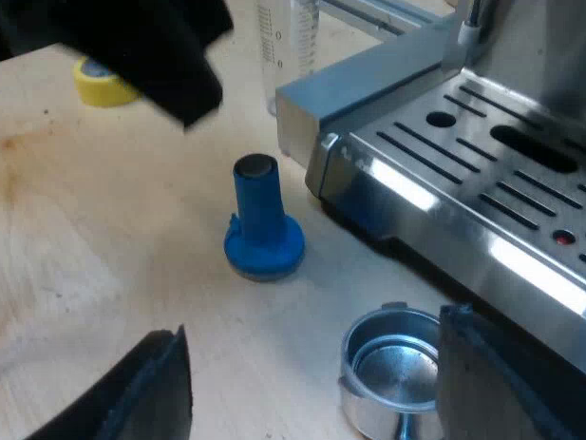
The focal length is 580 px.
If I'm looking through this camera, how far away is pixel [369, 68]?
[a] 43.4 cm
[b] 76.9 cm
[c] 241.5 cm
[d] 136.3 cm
a
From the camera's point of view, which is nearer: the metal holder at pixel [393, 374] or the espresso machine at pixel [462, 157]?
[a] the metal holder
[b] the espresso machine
a
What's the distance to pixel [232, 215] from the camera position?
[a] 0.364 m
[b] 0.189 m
a
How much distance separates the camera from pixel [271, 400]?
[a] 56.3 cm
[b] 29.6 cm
b
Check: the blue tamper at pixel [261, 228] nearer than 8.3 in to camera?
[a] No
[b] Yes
a
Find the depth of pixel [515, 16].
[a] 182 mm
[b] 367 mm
b
